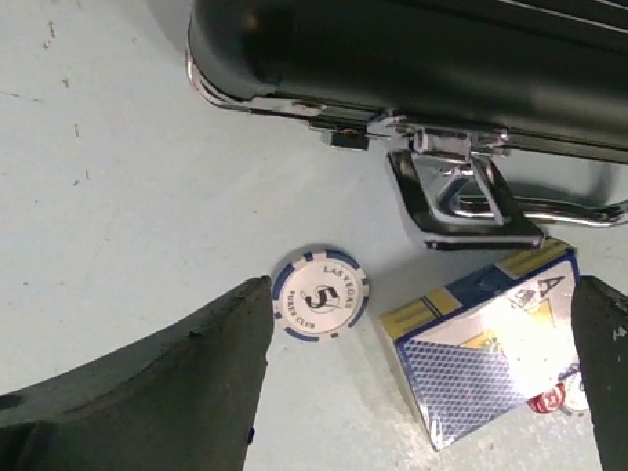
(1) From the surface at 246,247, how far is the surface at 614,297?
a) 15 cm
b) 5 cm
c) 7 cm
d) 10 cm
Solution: a
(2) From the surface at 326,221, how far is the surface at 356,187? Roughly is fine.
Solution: 2 cm
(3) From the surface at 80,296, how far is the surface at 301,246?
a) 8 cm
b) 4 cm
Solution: a
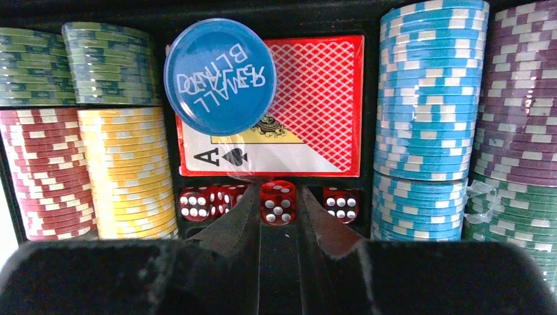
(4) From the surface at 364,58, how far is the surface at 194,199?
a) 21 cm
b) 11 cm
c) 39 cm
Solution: b
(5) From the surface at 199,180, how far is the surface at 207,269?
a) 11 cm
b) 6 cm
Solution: a
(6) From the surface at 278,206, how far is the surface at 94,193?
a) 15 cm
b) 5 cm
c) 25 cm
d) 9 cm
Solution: d
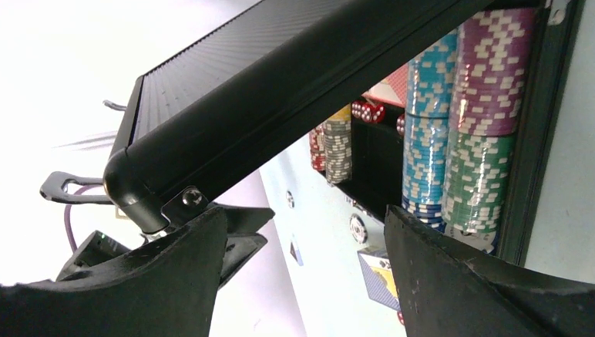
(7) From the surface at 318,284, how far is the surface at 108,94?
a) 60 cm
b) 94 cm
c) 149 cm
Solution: a
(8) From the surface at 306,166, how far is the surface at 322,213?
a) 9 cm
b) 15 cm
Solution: a
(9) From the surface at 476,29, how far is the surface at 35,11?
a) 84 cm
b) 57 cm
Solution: b
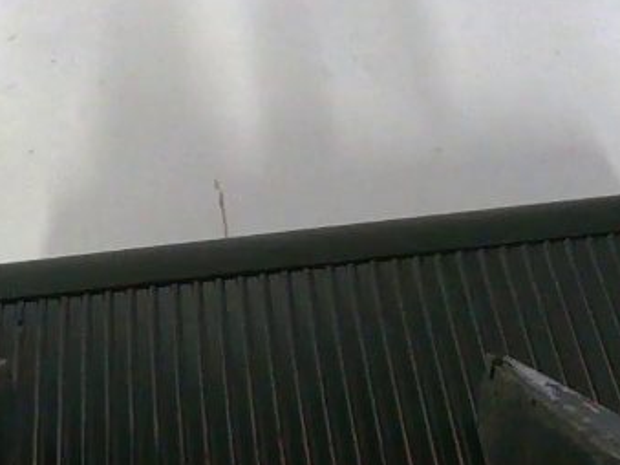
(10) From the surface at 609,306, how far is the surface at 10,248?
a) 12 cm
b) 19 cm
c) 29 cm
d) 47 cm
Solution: b
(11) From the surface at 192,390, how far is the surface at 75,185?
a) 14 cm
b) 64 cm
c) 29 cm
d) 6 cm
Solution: a
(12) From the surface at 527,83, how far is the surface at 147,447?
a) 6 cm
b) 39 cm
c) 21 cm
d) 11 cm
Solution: c
